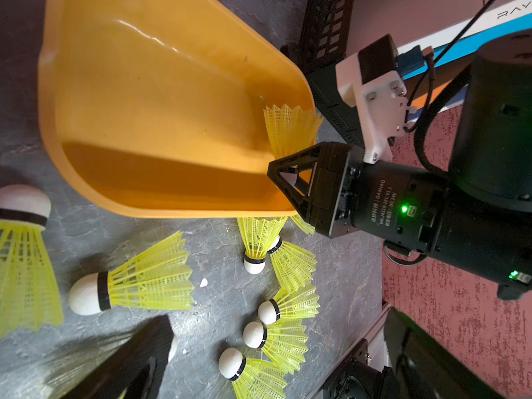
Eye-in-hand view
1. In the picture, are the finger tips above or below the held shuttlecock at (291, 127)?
below
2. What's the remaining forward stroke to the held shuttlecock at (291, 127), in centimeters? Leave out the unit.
17.7
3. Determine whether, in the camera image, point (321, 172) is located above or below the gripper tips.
above
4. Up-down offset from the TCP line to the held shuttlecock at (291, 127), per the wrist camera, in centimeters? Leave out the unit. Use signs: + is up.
+4.4
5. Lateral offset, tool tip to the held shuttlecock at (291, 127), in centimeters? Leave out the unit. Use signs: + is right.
+1.3
